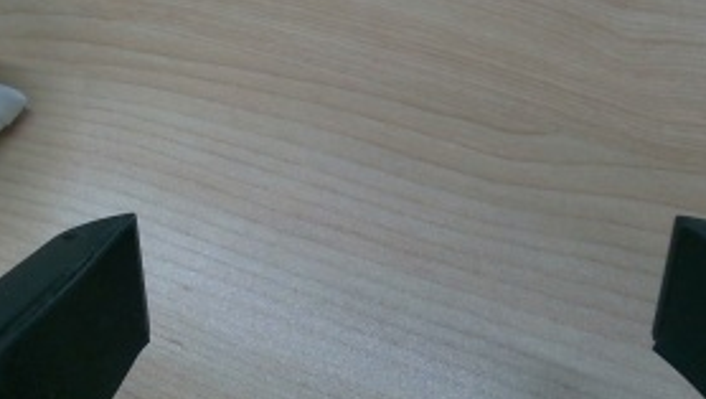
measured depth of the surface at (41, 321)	6 cm
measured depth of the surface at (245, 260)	15 cm
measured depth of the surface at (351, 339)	14 cm
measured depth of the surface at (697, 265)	8 cm
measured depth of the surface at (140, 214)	16 cm
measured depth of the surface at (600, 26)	18 cm
